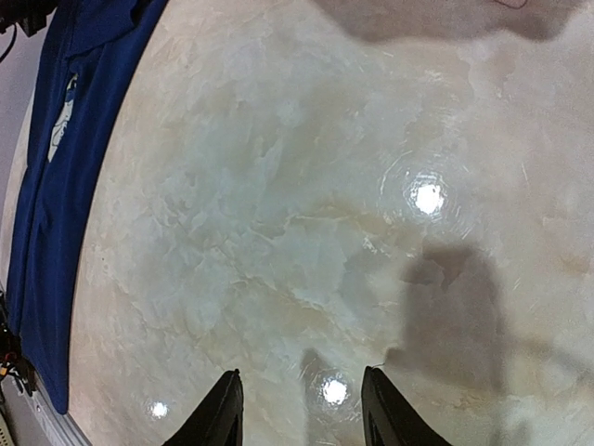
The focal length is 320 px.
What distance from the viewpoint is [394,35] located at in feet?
0.45

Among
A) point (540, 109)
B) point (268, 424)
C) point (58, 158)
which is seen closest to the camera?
point (540, 109)

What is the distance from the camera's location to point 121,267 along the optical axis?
0.21 m

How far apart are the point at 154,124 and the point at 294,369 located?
186 millimetres

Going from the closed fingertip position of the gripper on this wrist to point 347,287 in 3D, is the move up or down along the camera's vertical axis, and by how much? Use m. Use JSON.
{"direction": "up", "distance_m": 0.023}

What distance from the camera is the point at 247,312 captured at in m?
0.16

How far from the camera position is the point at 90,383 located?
9.10 inches

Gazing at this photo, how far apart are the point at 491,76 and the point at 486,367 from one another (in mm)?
130

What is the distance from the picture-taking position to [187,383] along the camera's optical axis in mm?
176

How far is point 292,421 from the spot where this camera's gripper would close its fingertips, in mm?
73

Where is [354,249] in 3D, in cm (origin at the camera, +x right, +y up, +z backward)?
(2.5, -1.2, -14.0)

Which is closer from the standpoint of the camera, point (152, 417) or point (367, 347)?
point (367, 347)

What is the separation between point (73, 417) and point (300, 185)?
37.1cm

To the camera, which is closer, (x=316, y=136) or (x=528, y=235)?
(x=528, y=235)

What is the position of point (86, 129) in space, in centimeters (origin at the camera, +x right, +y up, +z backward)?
(-21.2, 9.2, -25.9)

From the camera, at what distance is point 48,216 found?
0.899 ft

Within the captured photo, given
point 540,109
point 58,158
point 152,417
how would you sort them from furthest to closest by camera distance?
point 58,158 → point 152,417 → point 540,109

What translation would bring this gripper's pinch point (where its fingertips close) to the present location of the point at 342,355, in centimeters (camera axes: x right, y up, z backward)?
(1.9, -0.9, -4.5)

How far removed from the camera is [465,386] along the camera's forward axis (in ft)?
0.37

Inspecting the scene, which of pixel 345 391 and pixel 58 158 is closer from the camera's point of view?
pixel 345 391

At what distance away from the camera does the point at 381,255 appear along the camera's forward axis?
0.440 ft

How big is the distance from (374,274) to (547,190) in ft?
0.28

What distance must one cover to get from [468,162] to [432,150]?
0.67 inches

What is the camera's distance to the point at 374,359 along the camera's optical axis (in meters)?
0.13

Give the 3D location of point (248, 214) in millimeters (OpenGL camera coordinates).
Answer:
(-26, 4, -165)

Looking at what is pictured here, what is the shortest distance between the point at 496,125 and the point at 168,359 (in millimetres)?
228

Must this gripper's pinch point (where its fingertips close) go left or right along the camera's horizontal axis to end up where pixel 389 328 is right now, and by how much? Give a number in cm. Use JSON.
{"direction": "right", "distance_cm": 3.9}
